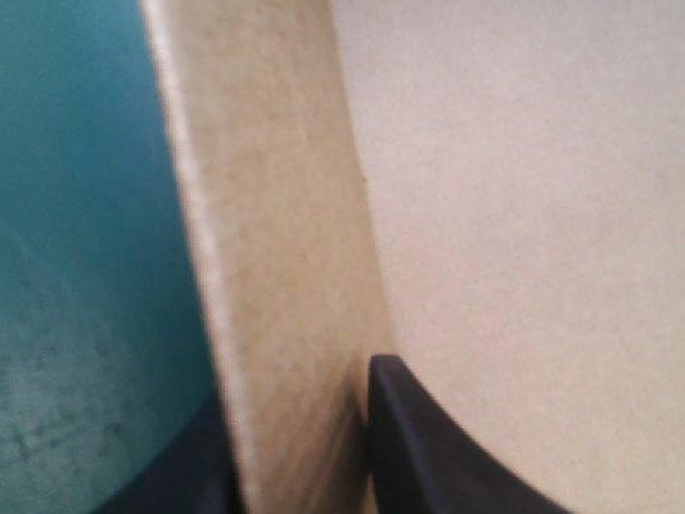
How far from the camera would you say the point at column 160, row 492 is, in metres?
approx. 0.076 m

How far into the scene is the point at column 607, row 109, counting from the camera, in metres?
approx. 0.178 m

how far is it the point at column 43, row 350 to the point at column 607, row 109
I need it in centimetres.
approx. 17.5 cm

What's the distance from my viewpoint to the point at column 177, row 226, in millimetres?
approx. 183 mm

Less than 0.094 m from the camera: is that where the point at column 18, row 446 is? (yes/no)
no

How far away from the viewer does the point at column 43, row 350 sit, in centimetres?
approx. 18.6 cm

